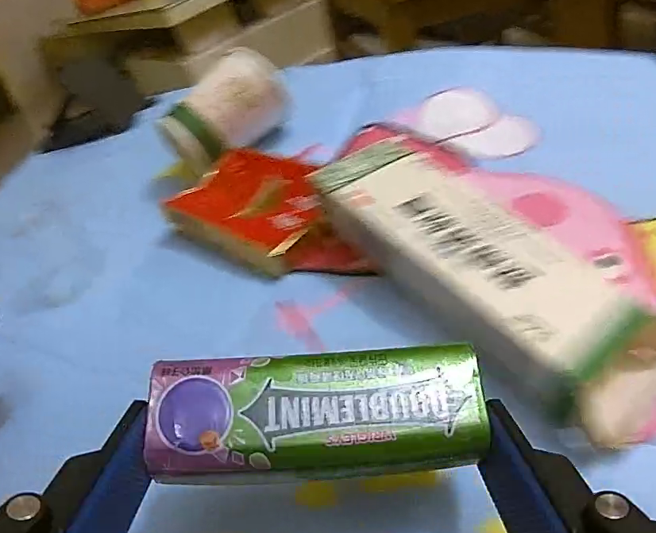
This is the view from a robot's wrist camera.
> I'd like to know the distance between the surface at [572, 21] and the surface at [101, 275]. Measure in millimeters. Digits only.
825
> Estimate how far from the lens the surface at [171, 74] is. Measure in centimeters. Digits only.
138.3
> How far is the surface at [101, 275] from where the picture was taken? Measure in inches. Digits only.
10.6
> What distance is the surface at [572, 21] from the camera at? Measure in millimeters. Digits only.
694
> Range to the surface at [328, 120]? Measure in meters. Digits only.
0.328
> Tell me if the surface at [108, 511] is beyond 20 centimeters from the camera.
no
